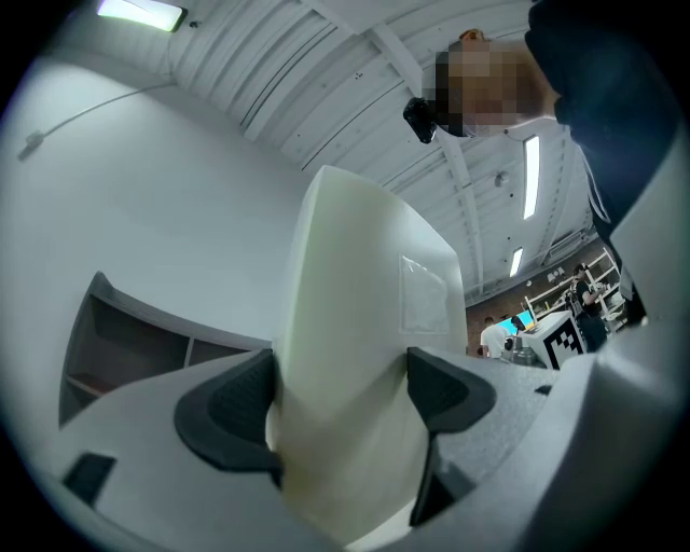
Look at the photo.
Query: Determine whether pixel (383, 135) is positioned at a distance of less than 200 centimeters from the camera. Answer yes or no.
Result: yes
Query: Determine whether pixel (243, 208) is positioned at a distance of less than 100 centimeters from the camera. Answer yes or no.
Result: yes
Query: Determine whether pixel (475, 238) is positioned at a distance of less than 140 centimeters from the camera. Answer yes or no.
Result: no
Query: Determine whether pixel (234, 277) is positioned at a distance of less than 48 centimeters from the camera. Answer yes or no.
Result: no
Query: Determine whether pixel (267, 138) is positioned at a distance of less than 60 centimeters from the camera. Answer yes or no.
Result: no
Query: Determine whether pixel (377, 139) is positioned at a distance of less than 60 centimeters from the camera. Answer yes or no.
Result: no
